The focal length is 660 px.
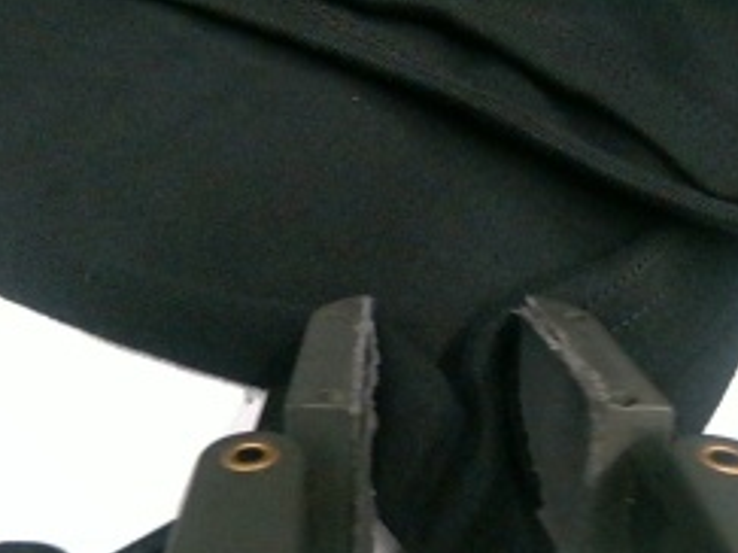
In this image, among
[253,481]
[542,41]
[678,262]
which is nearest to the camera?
[253,481]

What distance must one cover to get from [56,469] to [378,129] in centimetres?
8.0

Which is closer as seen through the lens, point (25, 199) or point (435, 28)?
point (25, 199)

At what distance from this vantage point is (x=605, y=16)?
0.441ft

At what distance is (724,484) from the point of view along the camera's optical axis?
6.2 centimetres

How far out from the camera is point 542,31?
0.128 meters

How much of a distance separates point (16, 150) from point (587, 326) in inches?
3.93

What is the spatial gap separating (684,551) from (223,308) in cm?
6.8

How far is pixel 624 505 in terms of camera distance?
72 mm

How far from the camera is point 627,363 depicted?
7.9cm

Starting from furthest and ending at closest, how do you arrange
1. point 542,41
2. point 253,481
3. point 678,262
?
point 542,41 → point 678,262 → point 253,481

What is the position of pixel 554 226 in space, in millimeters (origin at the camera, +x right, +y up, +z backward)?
(31, 8, -111)

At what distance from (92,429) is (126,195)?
40mm

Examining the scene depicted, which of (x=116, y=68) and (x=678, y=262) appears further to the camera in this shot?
(x=116, y=68)

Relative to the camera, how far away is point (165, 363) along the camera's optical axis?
0.103 metres

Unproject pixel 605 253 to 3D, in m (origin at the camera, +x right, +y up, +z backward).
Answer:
(0.039, 0.004, -0.108)

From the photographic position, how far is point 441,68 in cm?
12.5

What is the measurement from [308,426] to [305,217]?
45mm

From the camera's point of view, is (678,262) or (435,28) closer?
(678,262)

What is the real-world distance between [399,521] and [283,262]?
43mm

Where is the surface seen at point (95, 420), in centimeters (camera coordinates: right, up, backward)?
(-4.6, -2.5, -11.2)

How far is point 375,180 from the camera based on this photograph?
0.114 metres

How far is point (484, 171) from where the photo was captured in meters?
0.117
